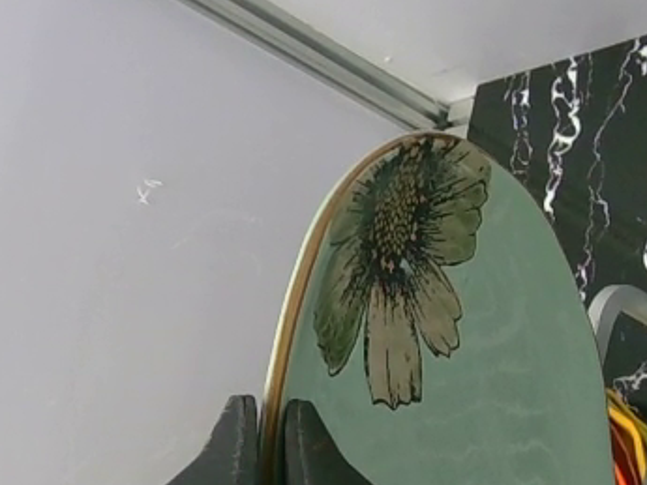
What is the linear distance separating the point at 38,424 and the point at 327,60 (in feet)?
1.43

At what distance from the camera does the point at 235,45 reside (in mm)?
699

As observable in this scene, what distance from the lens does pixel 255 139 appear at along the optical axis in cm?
70.7

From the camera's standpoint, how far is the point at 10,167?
57.2cm

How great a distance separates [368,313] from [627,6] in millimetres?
523

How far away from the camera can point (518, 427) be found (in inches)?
7.91

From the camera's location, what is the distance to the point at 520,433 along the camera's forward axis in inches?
7.91

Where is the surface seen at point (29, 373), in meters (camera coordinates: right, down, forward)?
(-0.236, 0.105, 0.569)

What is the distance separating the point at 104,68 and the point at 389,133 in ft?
1.04

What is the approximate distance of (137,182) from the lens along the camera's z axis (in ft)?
2.08

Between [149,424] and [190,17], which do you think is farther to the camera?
[190,17]

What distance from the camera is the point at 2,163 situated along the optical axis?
0.57 metres

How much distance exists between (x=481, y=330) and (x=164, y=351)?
0.48 m

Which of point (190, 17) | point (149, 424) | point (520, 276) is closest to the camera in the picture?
point (520, 276)

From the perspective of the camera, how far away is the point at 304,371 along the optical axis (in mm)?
153

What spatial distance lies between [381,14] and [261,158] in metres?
0.17

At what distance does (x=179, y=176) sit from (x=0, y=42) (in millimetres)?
177

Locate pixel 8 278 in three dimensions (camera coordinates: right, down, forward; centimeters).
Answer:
(-24.8, 2.8, 56.5)

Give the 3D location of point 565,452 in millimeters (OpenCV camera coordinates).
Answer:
(69, 60, 209)

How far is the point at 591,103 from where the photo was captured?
651 mm

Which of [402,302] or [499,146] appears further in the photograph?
[499,146]

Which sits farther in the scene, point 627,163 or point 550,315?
point 627,163

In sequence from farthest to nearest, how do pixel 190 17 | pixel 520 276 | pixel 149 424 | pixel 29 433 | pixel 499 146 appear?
pixel 499 146 > pixel 190 17 > pixel 149 424 > pixel 29 433 > pixel 520 276
